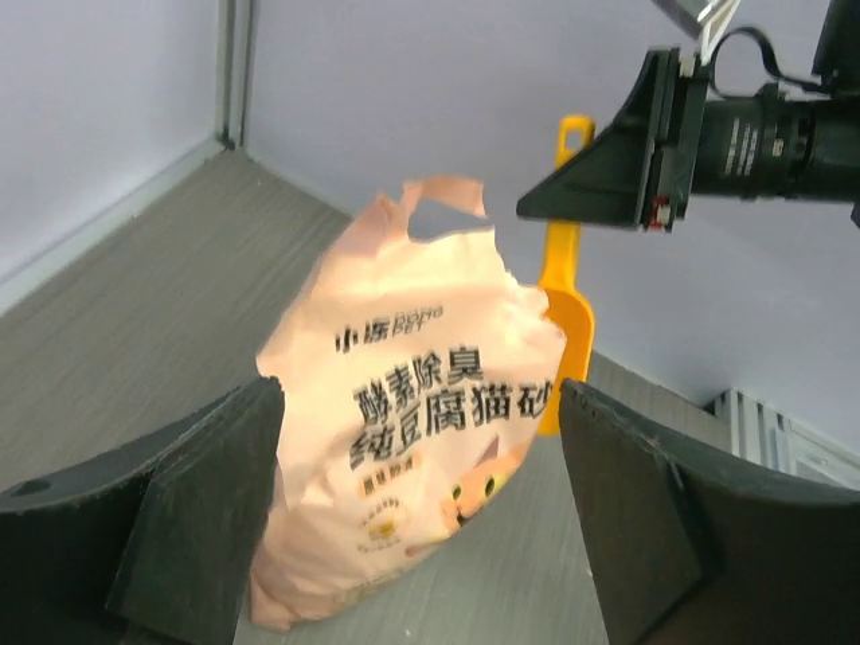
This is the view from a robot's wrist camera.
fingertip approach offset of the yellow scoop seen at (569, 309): 0.165 m
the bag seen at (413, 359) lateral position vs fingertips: left by 0.006 m
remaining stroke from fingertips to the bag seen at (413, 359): 0.097 m
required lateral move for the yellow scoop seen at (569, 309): right
